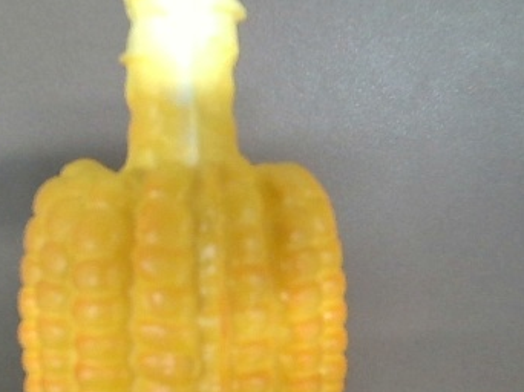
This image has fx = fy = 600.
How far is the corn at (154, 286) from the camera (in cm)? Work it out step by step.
Physical size ≈ 5.4 cm
Edge pixels: (22, 286), (343, 286)
Size in pixels = 343 − 22 = 321 px
Distance from the camera = focal length × physical size ÷ size in pixels = 600 × 5.4 ÷ 321 = 10.1 cm
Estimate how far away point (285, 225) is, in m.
0.100
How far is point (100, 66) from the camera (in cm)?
21.8
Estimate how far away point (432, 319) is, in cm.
23.6
